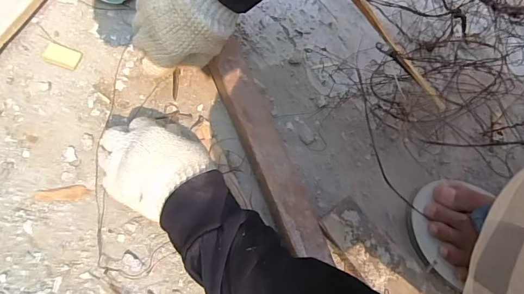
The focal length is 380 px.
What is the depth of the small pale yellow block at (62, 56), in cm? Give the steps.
Edges: (44, 50), (79, 62)
Physical size ≈ 4.4 cm
Size in the image = √((79 - 44)² + (62 - 50)²) = 37 px
Distance = focal length · physical size / size in the image = 380 · 4.4 / 37 = 45.2 cm
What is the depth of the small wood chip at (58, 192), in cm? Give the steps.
Edges: (35, 199), (90, 189)
Physical size ≈ 6.0 cm
Size in the image = √((90 - 35)² + (199 - 189)²) = 56 px
Distance = focal length · physical size / size in the image = 380 · 6.0 / 56 = 40.7 cm
